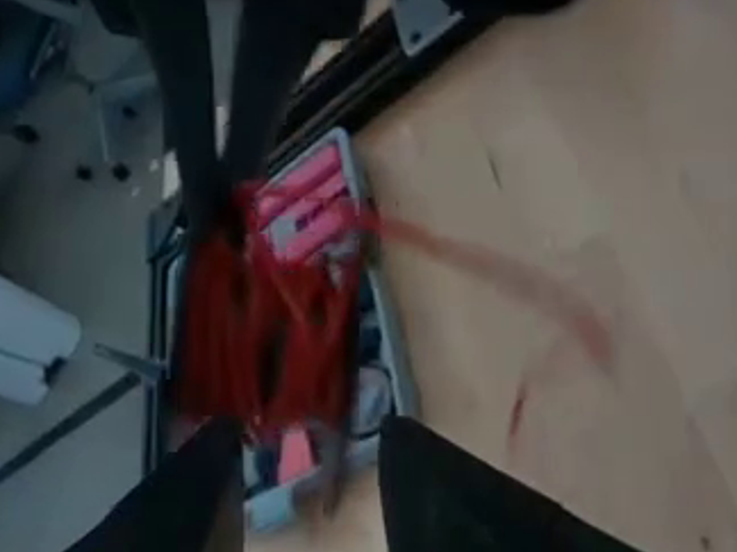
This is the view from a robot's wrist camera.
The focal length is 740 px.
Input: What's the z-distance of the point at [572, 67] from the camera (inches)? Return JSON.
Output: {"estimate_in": 18.2}
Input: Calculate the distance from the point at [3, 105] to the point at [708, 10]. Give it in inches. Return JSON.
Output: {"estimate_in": 110.7}
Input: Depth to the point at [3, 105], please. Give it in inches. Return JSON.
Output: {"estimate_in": 105.8}
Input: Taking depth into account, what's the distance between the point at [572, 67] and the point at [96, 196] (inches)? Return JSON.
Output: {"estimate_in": 111.1}
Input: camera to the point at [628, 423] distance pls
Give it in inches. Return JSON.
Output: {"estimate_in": 13.4}
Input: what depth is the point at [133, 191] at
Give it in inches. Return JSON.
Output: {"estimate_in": 109.1}
